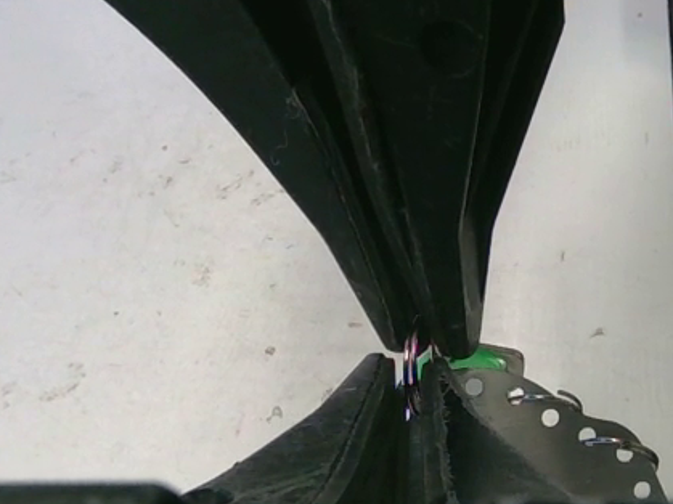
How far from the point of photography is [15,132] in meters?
0.593

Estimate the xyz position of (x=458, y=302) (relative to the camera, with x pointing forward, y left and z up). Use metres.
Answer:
(0.133, -0.024, -0.010)

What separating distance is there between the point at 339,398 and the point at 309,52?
0.176 ft

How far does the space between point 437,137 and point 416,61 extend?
0.56 inches

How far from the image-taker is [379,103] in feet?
0.341

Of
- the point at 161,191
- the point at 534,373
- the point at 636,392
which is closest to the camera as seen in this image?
the point at 636,392

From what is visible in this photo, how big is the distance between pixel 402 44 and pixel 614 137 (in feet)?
1.060

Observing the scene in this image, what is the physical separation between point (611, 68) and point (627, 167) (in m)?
0.097

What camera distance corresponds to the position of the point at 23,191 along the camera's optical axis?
52.2 cm

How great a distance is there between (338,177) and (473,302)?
4.0 cm

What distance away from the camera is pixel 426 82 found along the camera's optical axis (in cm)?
9.9

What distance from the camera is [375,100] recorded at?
10.4cm

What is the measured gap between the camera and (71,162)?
0.532 meters

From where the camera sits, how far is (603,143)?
1.241ft

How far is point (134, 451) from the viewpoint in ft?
1.079

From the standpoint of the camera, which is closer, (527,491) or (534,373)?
(527,491)

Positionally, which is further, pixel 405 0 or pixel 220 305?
pixel 220 305

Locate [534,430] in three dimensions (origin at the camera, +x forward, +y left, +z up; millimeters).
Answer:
(161, -48, -43)

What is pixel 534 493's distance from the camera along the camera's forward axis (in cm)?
7.2

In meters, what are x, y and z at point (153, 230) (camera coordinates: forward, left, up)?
(0.445, 0.109, 0.013)

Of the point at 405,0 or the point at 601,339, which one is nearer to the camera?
the point at 405,0

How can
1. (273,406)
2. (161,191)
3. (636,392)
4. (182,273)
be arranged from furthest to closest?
(161,191), (182,273), (273,406), (636,392)

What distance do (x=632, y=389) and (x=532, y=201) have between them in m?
0.126
